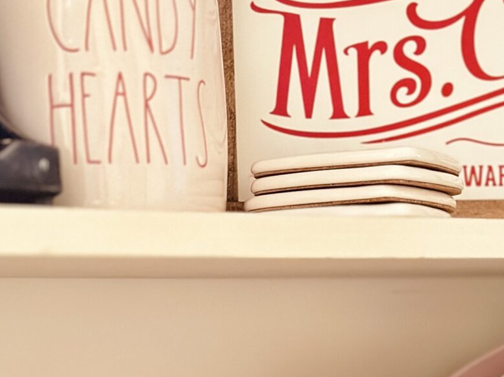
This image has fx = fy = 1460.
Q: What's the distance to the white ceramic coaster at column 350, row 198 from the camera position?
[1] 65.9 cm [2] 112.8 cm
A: 1
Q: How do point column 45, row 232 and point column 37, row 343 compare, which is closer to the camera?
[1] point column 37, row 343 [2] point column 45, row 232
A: 2
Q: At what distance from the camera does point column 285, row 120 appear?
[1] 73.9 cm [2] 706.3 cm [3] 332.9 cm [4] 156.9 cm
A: 1
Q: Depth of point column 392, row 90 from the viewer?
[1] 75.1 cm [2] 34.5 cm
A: 1
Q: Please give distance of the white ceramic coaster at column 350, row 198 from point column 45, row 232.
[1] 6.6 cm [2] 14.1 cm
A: 2
